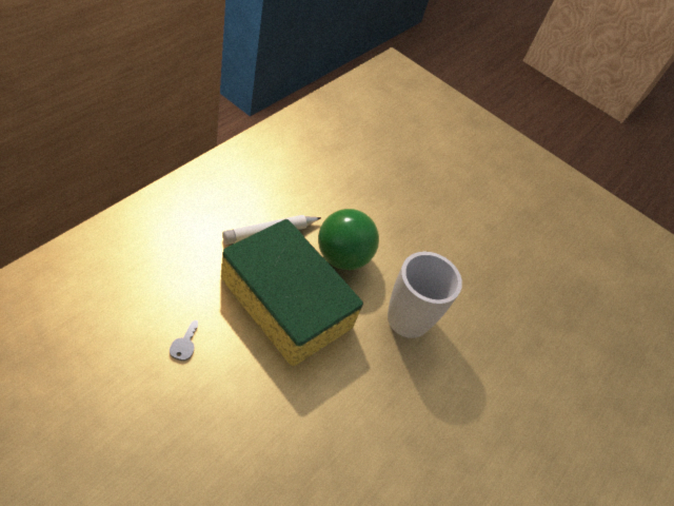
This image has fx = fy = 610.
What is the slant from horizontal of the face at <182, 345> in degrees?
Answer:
0
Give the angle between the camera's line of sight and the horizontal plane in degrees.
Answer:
51
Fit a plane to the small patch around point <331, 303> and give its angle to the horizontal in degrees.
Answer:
0
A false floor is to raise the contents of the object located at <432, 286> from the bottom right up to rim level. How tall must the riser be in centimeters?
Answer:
6
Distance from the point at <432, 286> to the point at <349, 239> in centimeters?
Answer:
9
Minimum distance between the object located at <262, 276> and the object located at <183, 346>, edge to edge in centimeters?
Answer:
4
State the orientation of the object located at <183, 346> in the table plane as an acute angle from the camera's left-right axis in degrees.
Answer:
74
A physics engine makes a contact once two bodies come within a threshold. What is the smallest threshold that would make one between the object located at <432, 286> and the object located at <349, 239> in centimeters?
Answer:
3
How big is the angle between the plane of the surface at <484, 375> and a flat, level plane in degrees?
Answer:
0
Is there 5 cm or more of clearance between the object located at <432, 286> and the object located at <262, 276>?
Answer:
no
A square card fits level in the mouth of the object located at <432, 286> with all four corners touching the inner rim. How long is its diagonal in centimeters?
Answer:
5
